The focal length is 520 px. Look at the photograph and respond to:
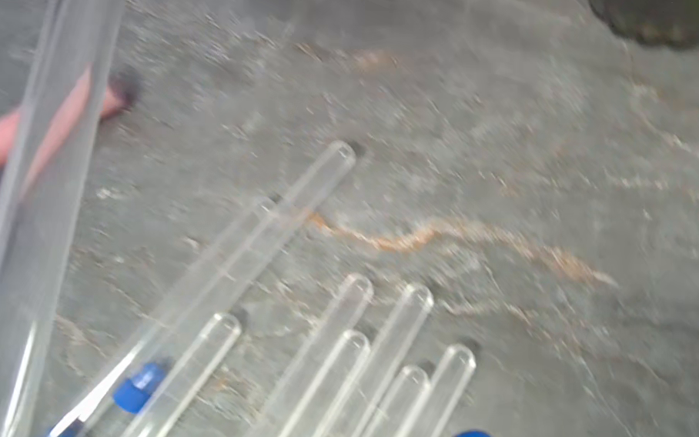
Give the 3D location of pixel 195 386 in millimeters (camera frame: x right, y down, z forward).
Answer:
(-71, 77, 276)

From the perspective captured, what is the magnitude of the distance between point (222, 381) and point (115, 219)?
0.12 meters

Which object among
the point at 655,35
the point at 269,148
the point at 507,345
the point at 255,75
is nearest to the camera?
the point at 507,345

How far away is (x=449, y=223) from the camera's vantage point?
10.31 inches

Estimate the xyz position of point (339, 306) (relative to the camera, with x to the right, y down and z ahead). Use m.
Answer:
(-0.003, 0.041, 0.266)

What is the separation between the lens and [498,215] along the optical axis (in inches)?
10.02

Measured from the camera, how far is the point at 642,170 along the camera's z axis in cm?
23.7

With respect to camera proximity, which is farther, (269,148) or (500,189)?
(269,148)

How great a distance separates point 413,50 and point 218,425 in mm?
214

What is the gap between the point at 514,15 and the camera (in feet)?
0.97

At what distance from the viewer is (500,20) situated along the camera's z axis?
0.30m

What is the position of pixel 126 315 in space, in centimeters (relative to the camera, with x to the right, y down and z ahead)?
(-11.2, 4.8, 30.6)

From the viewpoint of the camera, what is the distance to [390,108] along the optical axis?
0.981 ft

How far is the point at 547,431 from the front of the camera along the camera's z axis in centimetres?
21.2

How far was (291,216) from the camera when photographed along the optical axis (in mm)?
294

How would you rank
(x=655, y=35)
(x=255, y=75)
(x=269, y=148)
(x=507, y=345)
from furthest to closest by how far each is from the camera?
(x=255, y=75) → (x=269, y=148) → (x=655, y=35) → (x=507, y=345)

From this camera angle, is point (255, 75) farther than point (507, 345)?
Yes

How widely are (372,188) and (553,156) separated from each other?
9.8 cm

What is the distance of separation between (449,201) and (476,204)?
1.5 cm

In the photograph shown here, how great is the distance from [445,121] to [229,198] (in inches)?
5.02

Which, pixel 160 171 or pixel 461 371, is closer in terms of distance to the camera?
pixel 461 371

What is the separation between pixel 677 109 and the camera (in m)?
0.24

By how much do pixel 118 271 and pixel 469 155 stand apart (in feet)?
0.66
